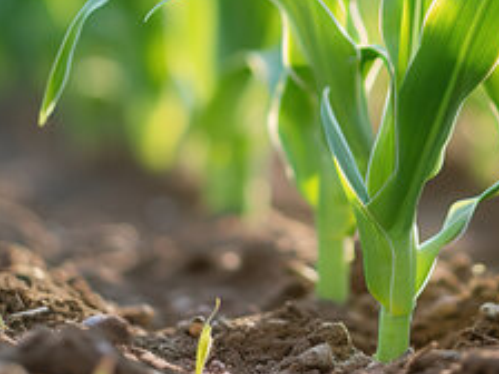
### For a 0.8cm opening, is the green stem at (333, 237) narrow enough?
No

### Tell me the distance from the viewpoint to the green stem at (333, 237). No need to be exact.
72cm

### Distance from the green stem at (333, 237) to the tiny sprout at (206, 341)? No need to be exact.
18cm

